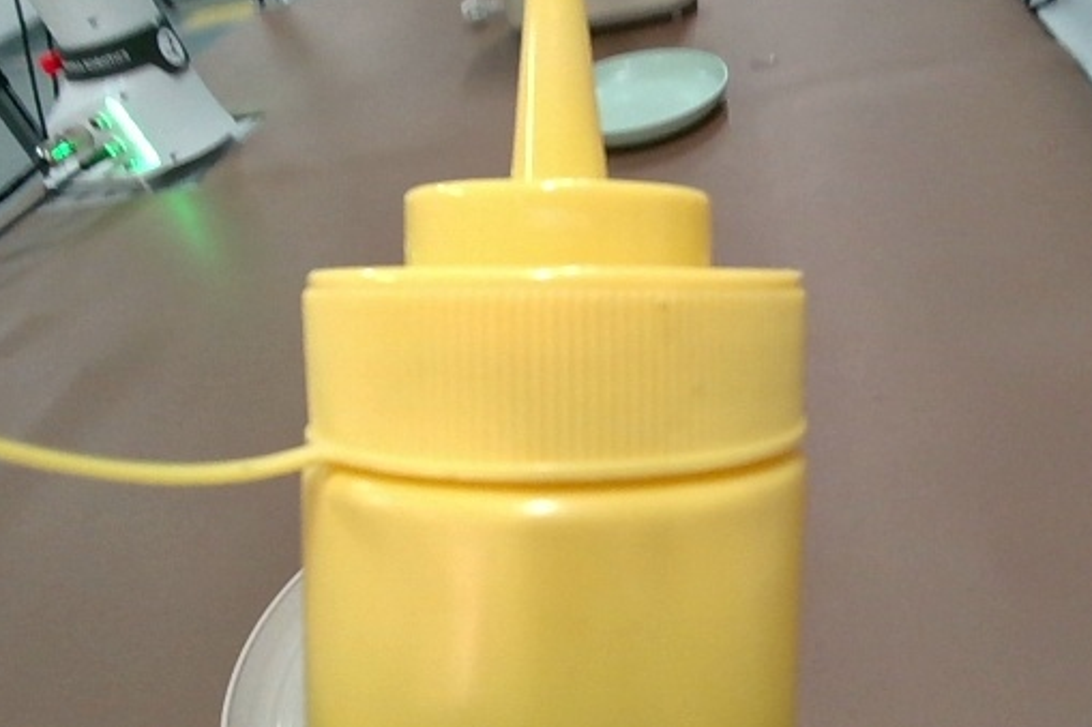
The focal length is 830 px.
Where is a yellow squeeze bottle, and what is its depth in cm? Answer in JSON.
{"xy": [554, 490], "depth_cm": 7.7}
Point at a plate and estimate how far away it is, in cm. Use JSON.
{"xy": [655, 93], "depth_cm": 85.4}
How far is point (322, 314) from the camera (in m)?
0.083
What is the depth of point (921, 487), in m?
0.433
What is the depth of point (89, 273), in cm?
81.3
